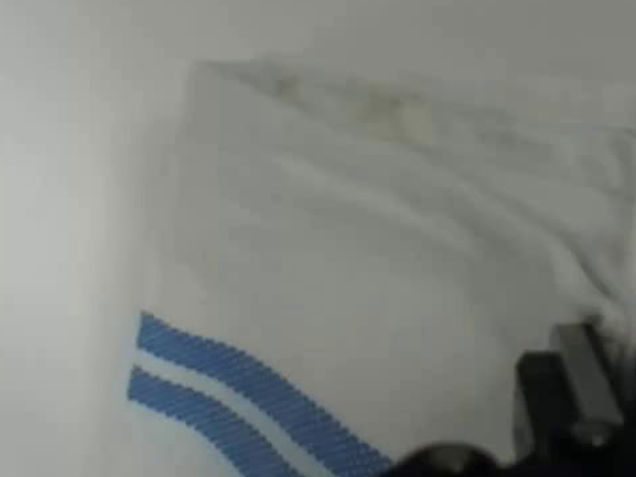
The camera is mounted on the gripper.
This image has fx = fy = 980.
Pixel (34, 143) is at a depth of 274mm.
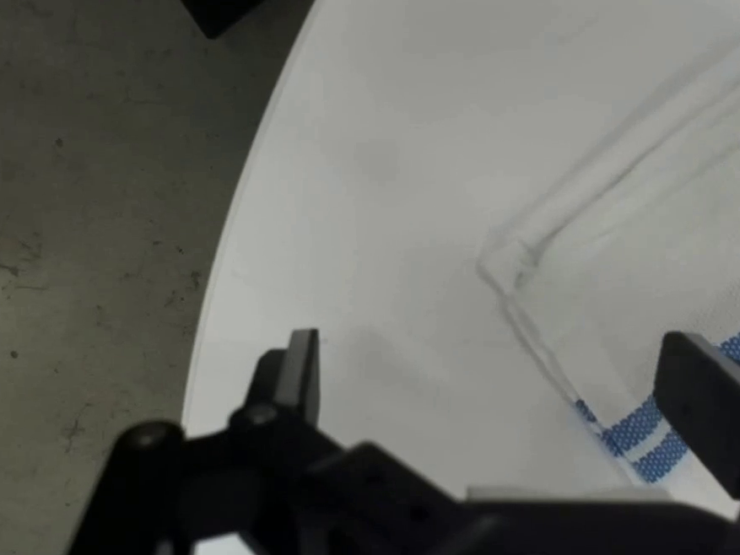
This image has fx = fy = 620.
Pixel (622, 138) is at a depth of 186mm.
